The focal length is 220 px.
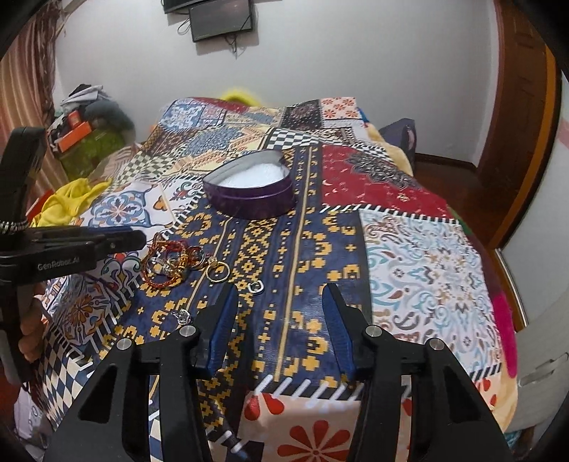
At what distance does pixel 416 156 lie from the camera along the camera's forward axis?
1.452 m

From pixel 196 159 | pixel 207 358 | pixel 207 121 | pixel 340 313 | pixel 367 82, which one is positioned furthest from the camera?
pixel 367 82

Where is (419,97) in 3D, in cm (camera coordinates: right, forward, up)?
(101.5, 108.9, 98.6)

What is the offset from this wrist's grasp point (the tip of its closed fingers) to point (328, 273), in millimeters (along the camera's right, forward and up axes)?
(34, 17, 11)

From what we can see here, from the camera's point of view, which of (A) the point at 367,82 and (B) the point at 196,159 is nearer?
(B) the point at 196,159

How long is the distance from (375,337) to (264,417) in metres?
0.073

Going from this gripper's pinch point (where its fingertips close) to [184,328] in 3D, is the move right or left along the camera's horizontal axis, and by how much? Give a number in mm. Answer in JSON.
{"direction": "left", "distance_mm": 36}

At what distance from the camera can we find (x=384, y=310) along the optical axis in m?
0.119

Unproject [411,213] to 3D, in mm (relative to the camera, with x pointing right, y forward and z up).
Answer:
(135, 192, 22)

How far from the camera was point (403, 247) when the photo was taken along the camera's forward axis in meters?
0.151

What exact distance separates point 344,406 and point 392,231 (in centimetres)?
13.8

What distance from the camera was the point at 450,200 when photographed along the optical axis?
45.38 inches

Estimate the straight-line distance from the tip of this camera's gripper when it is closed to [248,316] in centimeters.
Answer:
2.5

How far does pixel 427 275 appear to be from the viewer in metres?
0.130

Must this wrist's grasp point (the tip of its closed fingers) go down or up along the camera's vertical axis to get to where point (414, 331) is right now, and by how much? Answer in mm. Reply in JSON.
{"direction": "down", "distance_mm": 22}

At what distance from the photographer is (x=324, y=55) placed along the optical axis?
100.7cm

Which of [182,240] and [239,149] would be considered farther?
[239,149]

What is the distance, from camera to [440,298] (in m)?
0.116

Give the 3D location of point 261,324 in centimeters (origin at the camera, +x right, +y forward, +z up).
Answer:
(-1.0, 12.8, -5.5)

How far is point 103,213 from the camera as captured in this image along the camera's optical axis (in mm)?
220

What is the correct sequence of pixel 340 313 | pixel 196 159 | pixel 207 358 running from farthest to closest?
pixel 196 159 > pixel 340 313 > pixel 207 358

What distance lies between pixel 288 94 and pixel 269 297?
146.1 centimetres

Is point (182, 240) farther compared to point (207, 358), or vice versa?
point (182, 240)

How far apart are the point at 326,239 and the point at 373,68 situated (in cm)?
149.8

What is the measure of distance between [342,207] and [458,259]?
0.121 metres

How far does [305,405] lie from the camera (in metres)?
0.090

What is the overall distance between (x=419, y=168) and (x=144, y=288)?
183.4 cm
